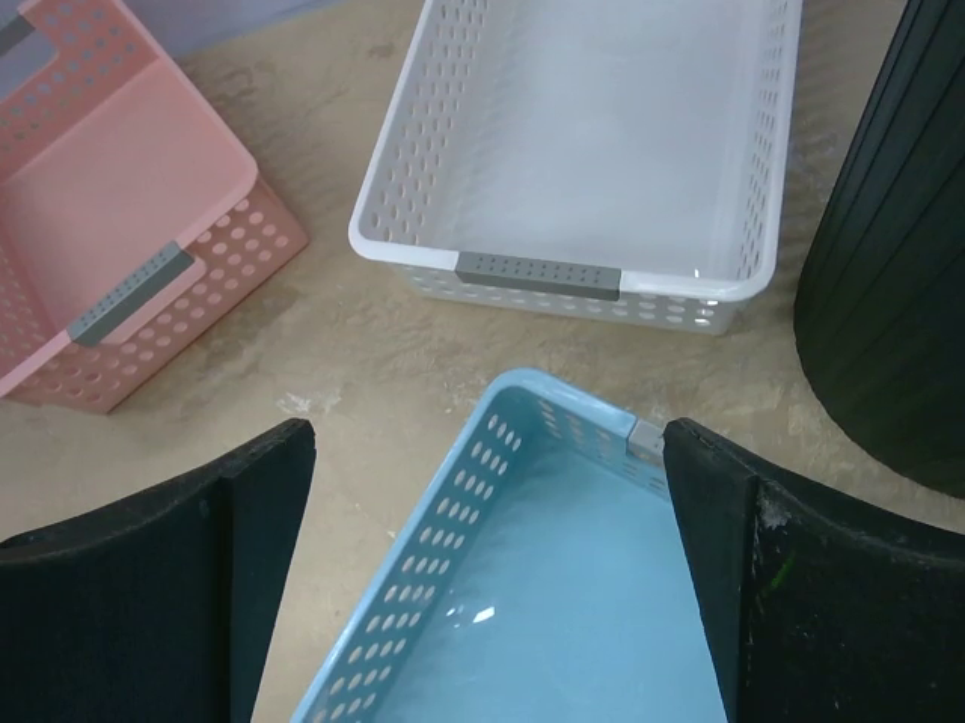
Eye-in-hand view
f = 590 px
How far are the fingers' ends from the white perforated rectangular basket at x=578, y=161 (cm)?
29
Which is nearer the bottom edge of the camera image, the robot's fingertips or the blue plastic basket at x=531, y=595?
the blue plastic basket at x=531, y=595
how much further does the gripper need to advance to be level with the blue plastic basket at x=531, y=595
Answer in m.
0.02
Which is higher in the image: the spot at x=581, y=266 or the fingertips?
the spot at x=581, y=266
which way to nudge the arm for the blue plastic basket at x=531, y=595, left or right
right
